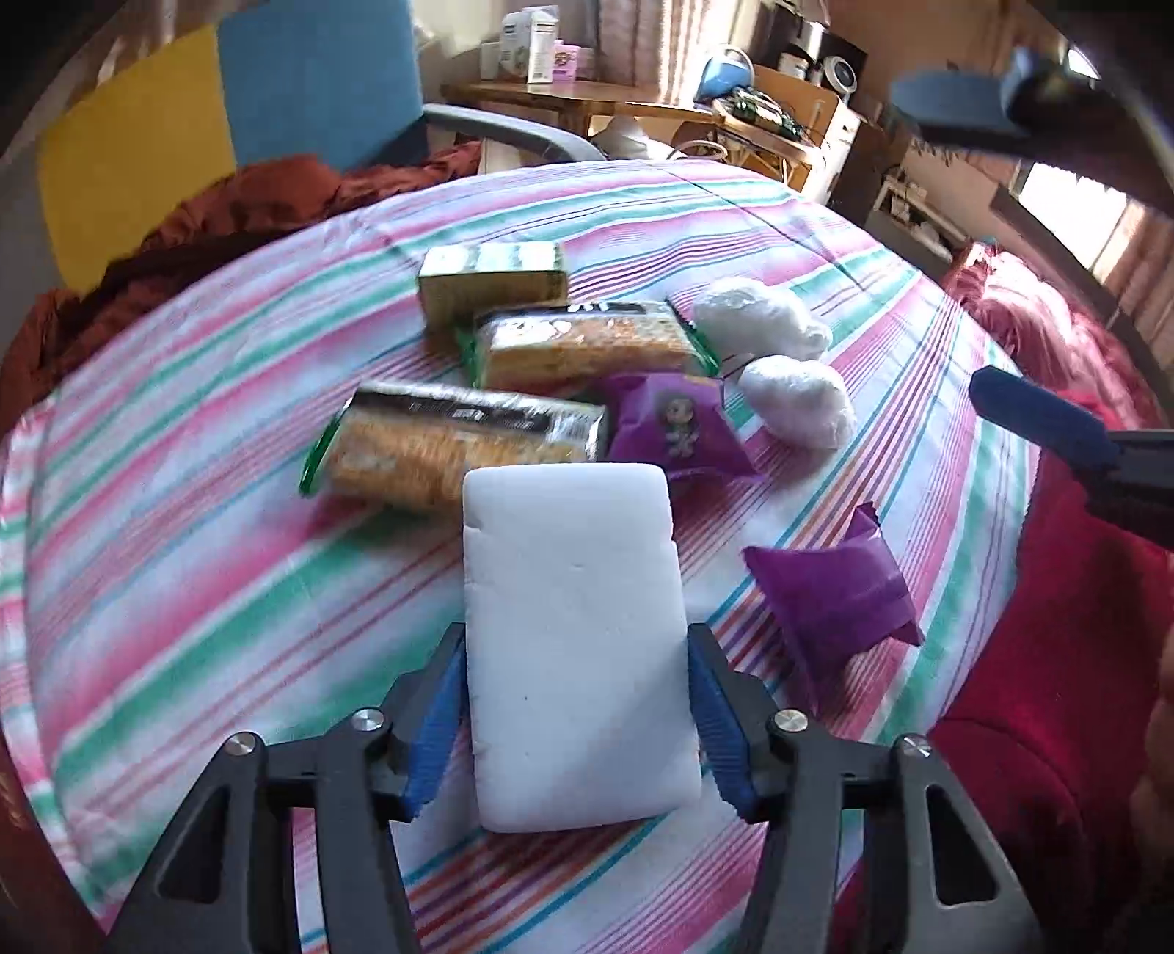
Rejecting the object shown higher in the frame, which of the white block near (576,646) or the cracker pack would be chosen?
The white block.
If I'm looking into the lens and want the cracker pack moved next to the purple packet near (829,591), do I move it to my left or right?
Left.
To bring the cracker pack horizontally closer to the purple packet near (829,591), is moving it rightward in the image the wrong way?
No.
